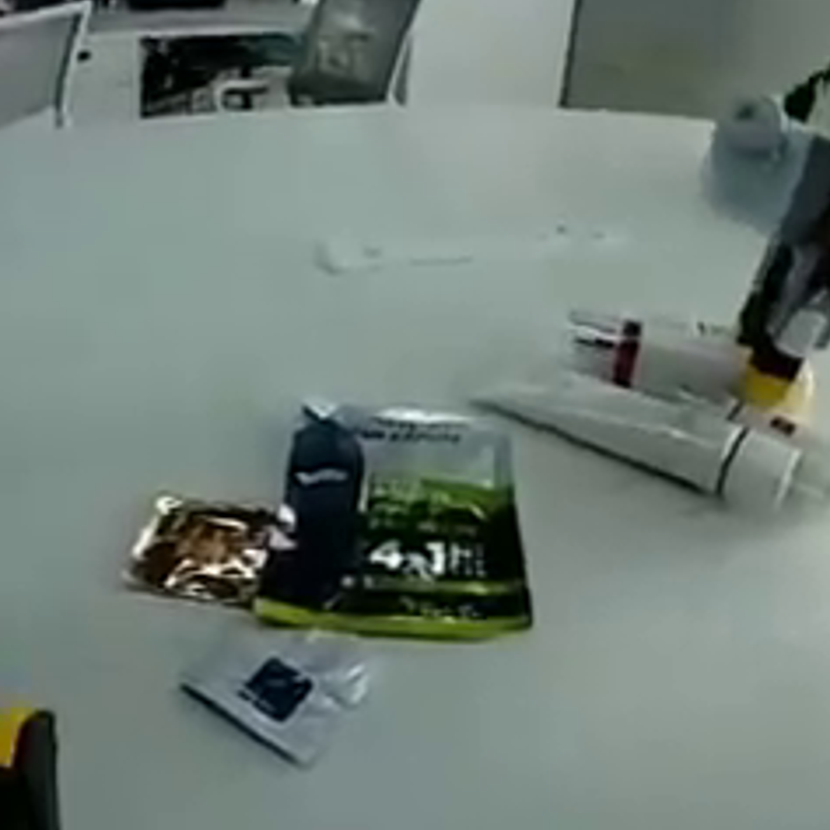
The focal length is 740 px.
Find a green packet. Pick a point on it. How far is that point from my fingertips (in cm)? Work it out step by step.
Where the fingertips would meet: pixel (488, 648), depth ≈ 12.4 cm
Green packet: pixel (397, 541), depth ≈ 33.3 cm
Ahead = object depth - fingertip depth = 33.3 - 12.4 = 20.9 cm
Right of the fingertips ≈ -4.6 cm
Down from the fingertips ≈ 3.1 cm
Total distance = sqrt(ahead^2 + right^2 + down^2) = sqrt(20.9^2 + (-4.6)^2 + 3.1^2) = 21.6 cm
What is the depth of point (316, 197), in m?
0.72
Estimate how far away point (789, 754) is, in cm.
25.1
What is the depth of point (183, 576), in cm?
29.5
